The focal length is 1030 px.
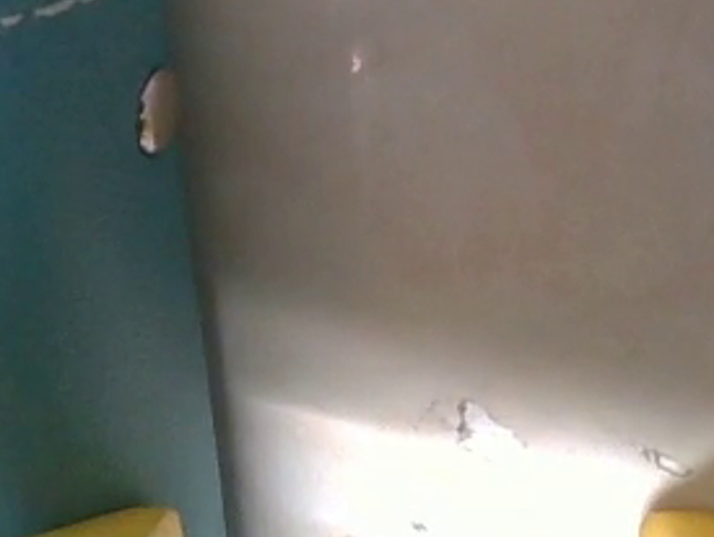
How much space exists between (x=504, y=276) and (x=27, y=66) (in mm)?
40

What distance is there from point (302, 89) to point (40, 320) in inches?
1.05

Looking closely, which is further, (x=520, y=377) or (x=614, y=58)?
(x=520, y=377)

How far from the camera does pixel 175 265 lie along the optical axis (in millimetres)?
86

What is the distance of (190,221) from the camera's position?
0.10 metres

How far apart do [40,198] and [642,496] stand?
56 millimetres

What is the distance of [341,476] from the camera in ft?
0.36

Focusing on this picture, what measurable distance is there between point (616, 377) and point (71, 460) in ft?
0.15

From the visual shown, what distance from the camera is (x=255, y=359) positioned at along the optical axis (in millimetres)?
105

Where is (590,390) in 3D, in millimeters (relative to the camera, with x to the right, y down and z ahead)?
(20, 10, 86)

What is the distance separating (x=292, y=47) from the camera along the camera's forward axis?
80 millimetres

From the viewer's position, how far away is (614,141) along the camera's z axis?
7.2 cm

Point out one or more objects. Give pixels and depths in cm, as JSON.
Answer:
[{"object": "small snap stud", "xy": [154, 112], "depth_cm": 7.7}]

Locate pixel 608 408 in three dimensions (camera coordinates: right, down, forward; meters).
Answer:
(0.021, 0.012, 0.086)

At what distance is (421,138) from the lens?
0.261 feet

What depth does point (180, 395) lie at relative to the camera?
93mm
